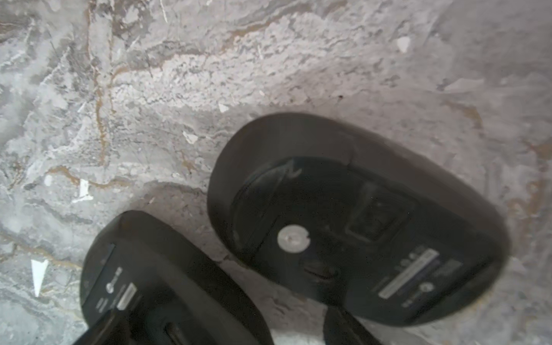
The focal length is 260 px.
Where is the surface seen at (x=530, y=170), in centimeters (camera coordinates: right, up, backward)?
(9.5, 0.0, -12.0)

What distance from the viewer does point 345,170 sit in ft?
0.275

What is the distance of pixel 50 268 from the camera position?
11.2 centimetres

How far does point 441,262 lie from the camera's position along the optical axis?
0.304 feet

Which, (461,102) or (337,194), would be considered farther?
(461,102)

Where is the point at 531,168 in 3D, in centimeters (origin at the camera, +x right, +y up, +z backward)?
(9.6, 0.1, -12.0)

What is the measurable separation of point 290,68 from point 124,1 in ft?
0.269

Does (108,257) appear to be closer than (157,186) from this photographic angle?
Yes

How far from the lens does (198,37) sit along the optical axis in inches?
4.36

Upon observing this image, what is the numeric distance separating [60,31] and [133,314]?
12.6 cm

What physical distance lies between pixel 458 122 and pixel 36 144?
190 mm

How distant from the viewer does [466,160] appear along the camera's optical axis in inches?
4.67

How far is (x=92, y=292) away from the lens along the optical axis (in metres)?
0.089

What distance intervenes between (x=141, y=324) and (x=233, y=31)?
115 mm

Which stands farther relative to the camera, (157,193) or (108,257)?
(157,193)

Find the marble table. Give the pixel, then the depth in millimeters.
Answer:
[34, 106], 108 millimeters

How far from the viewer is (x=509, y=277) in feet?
0.399

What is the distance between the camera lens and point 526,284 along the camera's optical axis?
4.81 inches
